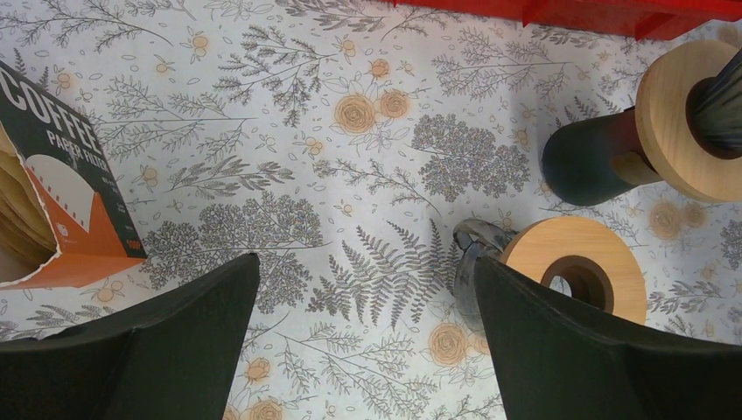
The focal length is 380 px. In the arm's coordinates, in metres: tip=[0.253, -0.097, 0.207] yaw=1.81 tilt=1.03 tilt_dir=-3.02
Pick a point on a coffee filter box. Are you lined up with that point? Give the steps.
Coffee filter box: at (61, 192)
Going straight down, the gripper lands at: (328, 266)
Error right in the picture ≈ -0.167 m
Error up in the picture ≈ 0.041 m
Picture right, in the arm's axes = (cos(yaw), sin(yaw)) = (cos(1.81), sin(1.81)) = (-0.237, 0.972)
Picture up, in the arm's axes = (-sin(yaw), cos(yaw)) = (-0.972, -0.237)
Move = error right × picture right + error up × picture up = -0.167 × (-0.237, 0.972) + 0.041 × (-0.972, -0.237) = (0.000, -0.172) m
New position = tip + move = (0.253, -0.097) + (0.000, -0.172) = (0.253, -0.269) m
Length of the move = √(0.000² + (-0.172)²) = 0.172 m
Lined up (within 0.02 m)? 0.172 ≥ 0.02, so no
